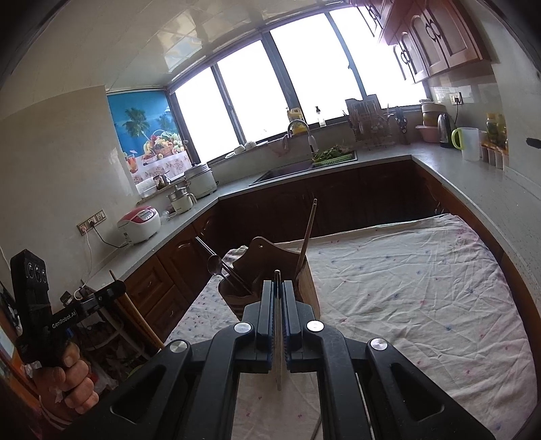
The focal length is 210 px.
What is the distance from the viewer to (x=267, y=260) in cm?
35.4

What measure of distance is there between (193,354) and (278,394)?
0.283 m

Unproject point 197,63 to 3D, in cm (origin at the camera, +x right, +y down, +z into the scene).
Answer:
(-86.6, -188.3, 163.8)

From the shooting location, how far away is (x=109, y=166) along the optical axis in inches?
48.12

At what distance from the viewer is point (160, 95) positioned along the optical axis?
1.799 metres

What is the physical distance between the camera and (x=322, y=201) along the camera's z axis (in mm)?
1337

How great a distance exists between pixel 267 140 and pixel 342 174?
105.8 cm

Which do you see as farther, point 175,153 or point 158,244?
point 175,153

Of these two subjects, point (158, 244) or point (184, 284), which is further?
point (184, 284)

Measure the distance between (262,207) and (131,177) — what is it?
3.856 feet

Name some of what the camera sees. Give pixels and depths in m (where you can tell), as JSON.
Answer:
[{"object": "thin metal utensil", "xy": [278, 345]}, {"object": "spoon", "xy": [215, 264], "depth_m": 0.350}, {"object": "long utensil", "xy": [307, 237], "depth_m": 0.301}]

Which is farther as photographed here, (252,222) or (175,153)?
(175,153)

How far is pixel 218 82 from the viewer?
175.5 cm

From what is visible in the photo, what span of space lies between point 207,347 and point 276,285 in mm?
61

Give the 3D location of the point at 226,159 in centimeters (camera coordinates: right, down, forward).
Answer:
(-50.6, -76.0, 203.8)

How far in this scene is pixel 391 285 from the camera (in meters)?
0.368

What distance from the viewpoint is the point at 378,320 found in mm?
314

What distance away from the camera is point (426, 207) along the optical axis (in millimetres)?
891
